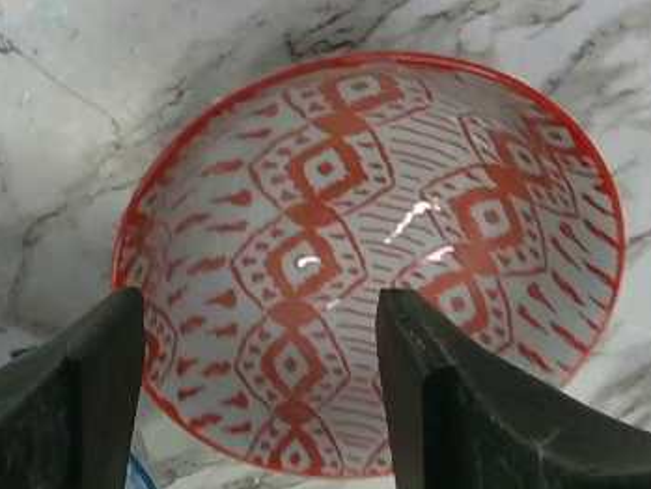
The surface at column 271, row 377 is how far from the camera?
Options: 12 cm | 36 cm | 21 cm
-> 21 cm
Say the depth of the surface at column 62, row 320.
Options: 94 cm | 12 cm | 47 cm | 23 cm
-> 23 cm
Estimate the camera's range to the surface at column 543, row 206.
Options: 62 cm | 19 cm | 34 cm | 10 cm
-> 19 cm
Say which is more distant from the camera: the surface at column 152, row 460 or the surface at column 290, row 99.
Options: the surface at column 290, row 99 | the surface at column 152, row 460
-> the surface at column 152, row 460
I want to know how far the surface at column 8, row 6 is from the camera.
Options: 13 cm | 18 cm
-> 18 cm
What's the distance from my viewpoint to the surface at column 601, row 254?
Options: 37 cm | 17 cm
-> 17 cm
